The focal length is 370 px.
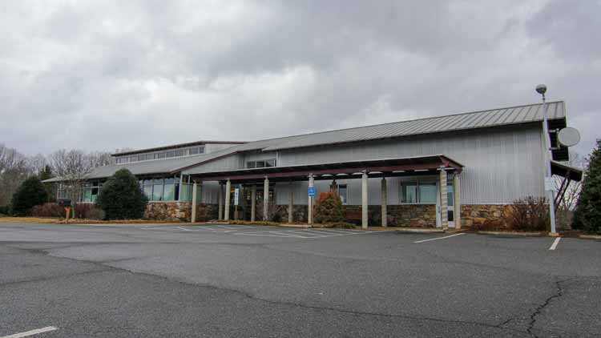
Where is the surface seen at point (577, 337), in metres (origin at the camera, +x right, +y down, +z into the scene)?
(2.56, 1.56, 3.41)

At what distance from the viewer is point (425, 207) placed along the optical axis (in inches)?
851

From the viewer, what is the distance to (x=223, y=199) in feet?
99.4

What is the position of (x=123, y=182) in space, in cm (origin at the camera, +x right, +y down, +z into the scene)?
(-1270, 95, 2656)

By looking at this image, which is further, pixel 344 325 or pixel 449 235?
pixel 449 235

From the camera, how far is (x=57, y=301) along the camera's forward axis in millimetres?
4582

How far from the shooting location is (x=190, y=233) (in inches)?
625

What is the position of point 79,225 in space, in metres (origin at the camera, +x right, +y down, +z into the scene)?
(-12.91, 3.30, 21.61)

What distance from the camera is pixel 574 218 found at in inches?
739

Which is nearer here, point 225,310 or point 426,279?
point 225,310

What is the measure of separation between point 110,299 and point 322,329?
284cm

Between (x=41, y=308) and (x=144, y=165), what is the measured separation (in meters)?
36.0

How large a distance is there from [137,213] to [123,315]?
25.3 metres

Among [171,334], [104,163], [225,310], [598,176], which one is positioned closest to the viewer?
[171,334]

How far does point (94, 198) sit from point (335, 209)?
25.6m

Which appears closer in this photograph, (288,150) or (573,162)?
(288,150)

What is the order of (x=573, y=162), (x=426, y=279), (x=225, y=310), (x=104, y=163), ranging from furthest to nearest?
(x=104, y=163), (x=573, y=162), (x=426, y=279), (x=225, y=310)

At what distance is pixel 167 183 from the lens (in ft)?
95.8

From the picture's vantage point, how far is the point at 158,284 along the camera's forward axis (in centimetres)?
558

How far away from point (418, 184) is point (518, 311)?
60.8 feet

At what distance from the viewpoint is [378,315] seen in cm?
410

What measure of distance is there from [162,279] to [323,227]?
14.9 meters

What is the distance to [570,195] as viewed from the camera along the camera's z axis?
33281mm
